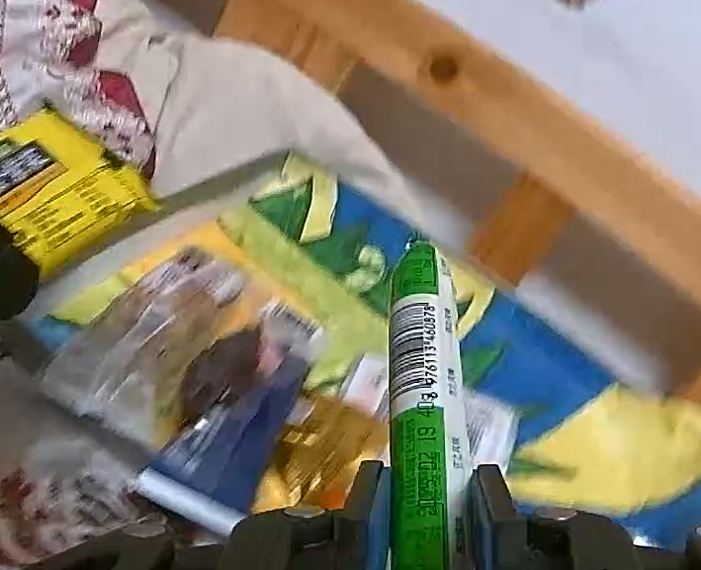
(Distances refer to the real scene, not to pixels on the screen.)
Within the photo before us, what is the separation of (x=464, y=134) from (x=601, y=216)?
114 millimetres

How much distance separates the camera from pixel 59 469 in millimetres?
299

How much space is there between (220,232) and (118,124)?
9.7cm

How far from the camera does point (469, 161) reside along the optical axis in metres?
0.521

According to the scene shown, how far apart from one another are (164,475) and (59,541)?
0.053m

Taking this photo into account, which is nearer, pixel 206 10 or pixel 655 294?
pixel 655 294

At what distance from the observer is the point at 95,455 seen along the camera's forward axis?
1.037 ft

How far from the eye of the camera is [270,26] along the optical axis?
544mm

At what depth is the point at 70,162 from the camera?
20.5 cm

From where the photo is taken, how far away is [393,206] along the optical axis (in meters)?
0.529

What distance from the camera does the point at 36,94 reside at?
0.410 meters

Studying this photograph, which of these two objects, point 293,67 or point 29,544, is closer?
point 29,544

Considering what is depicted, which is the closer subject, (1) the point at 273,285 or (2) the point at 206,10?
(1) the point at 273,285

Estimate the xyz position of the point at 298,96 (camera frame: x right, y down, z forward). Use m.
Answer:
(-0.039, -0.136, 0.523)

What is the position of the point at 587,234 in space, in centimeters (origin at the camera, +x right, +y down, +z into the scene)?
(16.7, -3.7, 50.5)

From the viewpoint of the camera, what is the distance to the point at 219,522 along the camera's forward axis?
0.275m

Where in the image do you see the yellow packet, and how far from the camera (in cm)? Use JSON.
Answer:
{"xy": [28, 197], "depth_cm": 19.0}

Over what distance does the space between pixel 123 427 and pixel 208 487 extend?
0.045 meters
